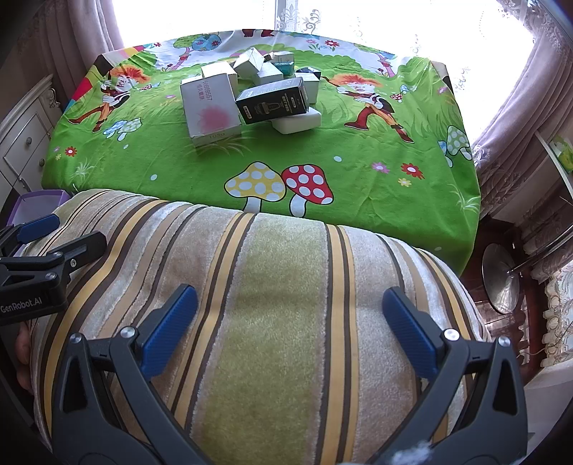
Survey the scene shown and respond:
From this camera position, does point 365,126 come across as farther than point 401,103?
No

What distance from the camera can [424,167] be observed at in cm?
26.9

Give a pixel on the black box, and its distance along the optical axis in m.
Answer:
(273,100), 0.235 m

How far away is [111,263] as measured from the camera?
112mm

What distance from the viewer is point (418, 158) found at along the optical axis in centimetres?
27.6

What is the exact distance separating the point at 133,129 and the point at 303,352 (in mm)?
408

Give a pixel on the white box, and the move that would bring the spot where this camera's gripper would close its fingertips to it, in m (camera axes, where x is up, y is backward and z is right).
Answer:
[211,107], offset (0.178, -0.104, -0.097)

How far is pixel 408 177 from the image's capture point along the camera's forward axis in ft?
0.827

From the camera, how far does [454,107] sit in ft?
0.868

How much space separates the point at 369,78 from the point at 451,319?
53.1 centimetres

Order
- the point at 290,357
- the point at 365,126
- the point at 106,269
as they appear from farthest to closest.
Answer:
the point at 365,126, the point at 106,269, the point at 290,357

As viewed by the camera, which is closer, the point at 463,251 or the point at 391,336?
the point at 391,336

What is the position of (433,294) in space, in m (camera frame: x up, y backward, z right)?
(-0.046, -0.111, 0.090)

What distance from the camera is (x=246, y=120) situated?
26.3 cm

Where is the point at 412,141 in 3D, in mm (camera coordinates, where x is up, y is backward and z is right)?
(130, -300, 197)

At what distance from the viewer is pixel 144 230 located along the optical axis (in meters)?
0.132

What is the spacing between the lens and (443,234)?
0.214m

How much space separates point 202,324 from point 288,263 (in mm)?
58

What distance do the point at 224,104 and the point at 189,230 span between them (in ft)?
0.598
